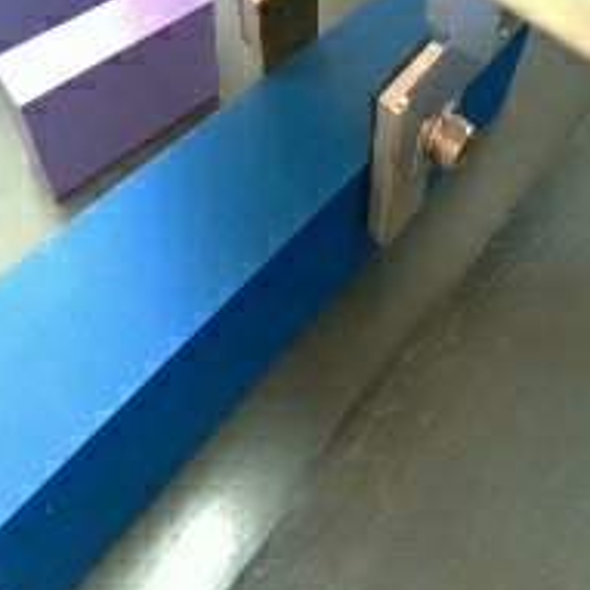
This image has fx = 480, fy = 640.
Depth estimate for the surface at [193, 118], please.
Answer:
18 centimeters
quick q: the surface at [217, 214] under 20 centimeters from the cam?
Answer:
yep
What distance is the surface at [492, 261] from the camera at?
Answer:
14 centimeters
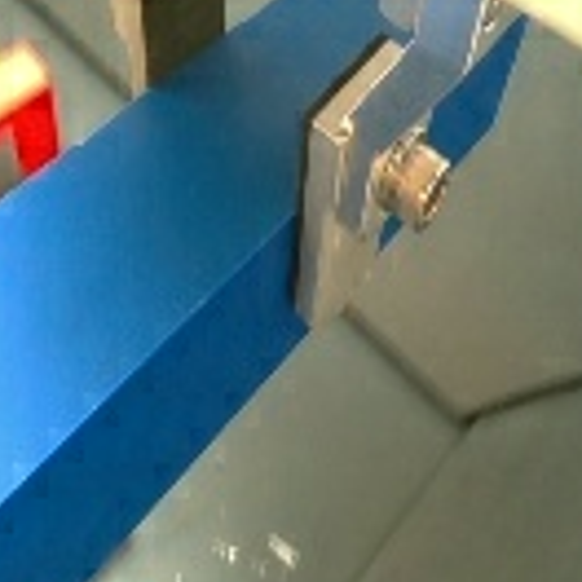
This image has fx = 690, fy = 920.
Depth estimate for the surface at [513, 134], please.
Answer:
40 centimeters
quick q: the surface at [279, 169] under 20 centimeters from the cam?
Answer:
yep
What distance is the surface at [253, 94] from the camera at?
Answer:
14 centimeters
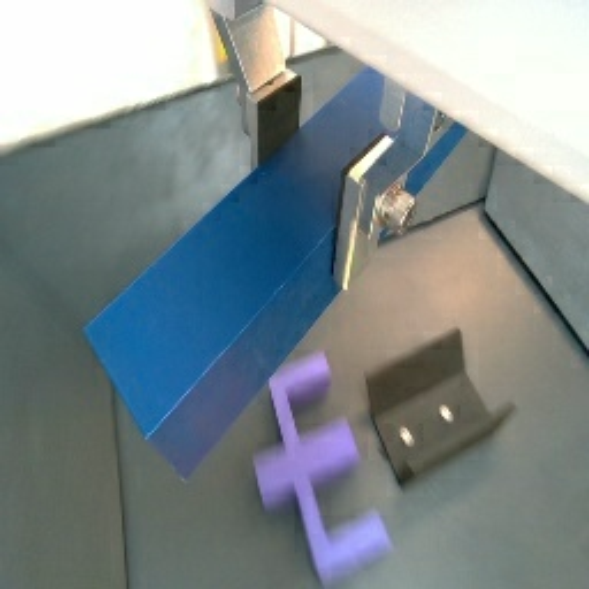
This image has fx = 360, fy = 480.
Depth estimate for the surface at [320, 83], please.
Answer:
47 centimeters
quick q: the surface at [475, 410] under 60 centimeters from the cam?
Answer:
yep
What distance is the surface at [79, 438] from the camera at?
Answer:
37 centimeters
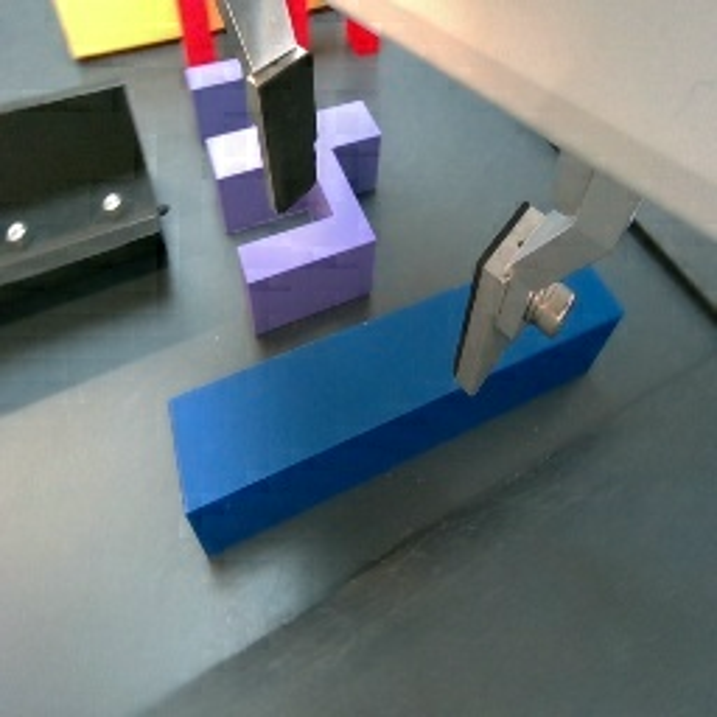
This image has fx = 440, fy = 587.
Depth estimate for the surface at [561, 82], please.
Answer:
6 centimeters
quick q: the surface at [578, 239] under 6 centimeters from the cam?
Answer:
nope
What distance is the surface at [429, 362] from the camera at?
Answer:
18 centimeters
